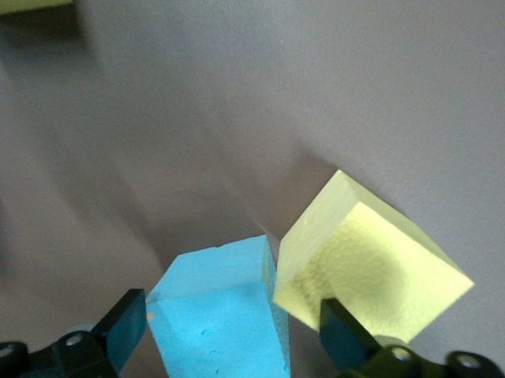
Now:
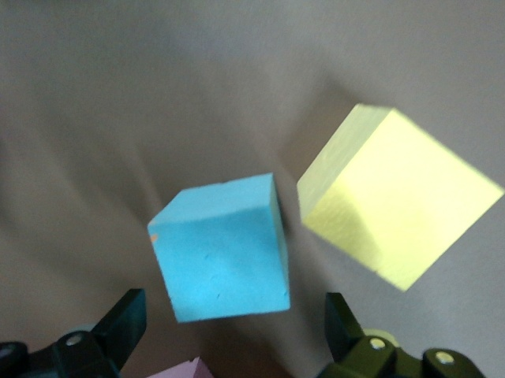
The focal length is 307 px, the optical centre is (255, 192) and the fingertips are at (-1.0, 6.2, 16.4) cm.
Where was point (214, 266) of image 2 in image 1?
[211, 342]
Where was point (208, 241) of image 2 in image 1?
[204, 317]
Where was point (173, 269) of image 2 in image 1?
[170, 346]
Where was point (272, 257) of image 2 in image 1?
[266, 332]
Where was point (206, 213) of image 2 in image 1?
[201, 288]
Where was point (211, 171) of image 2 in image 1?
[206, 234]
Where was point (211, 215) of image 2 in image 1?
[207, 291]
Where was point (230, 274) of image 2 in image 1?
[227, 349]
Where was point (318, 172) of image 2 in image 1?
[297, 240]
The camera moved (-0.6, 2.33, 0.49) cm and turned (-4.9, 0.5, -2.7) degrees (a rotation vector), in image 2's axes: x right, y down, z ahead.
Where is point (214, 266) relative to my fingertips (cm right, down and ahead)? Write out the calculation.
Same point in image 1: (211, 342)
Lens distortion: small
Without the rotation = (211, 342) rotated by (4.9, -0.5, 2.7) degrees = (204, 309)
Parallax in y = 309 − 266 = 43 px
Pixels from centre = 309 − 192 = 117 px
Depth = (focal length × move down − pixels from centre × move ahead) ÷ parallax = (307 × 2.33 − 117 × 0.49) ÷ 43 = (715.31 − 57.33) ÷ 43 = 657.98 ÷ 43 = 15.3 cm
Right of the camera = (x − centre x) × depth ÷ focal length = (214 − 255) × 15.3 ÷ 307 = -2.0 cm
Down from the camera = (y − centre y) × depth ÷ focal length = (266 − 192) × 15.3 ÷ 307 = 3.7 cm
From the fingertips = (right, down, depth) − fingertips = (-2.0, 3.7, 15.3) − (-1.0, 6.2, 16.4) = (-1.0, -2.5, -1.1) cm
Would the fingertips close on that exact spot? no
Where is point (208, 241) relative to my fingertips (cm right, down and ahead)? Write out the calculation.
Same point in image 1: (204, 317)
Lens distortion: small
Without the rotation = (204, 317) rotated by (4.9, -0.5, 2.7) degrees = (198, 285)
Parallax in y = 285 − 241 = 44 px
Pixels from centre = 285 − 192 = 93 px
Depth = (focal length × move down − pixels from centre × move ahead) ÷ parallax = (307 × 2.33 − 93 × 0.49) ÷ 44 = (715.31 − 45.57) ÷ 44 = 669.74 ÷ 44 = 15.2 cm
Right of the camera = (x − centre x) × depth ÷ focal length = (208 − 255) × 15.2 ÷ 307 = -2.3 cm
Down from the camera = (y − centre y) × depth ÷ focal length = (241 − 192) × 15.2 ÷ 307 = 2.4 cm
From the fingertips = (right, down, depth) − fingertips = (-2.3, 2.4, 15.2) − (-1.0, 6.2, 16.4) = (-1.3, -3.8, -1.2) cm
Would the fingertips close on that exact spot? no
